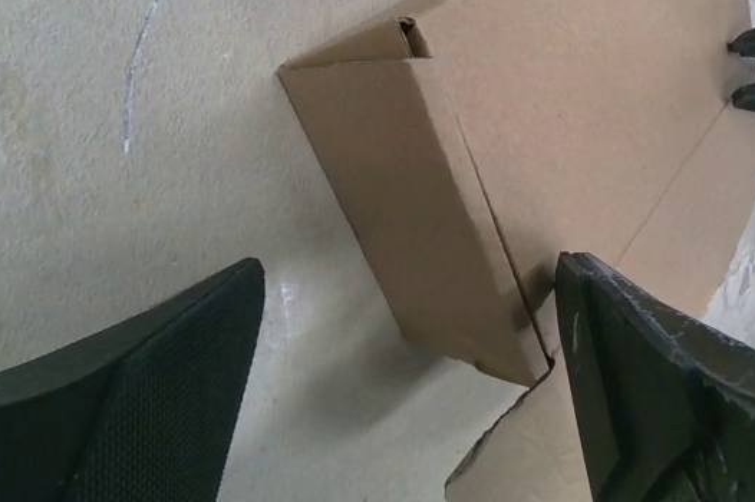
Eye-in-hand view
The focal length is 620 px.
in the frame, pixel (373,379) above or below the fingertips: Below.
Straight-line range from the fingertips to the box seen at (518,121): 4 cm.
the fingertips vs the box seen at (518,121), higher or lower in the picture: Lower.
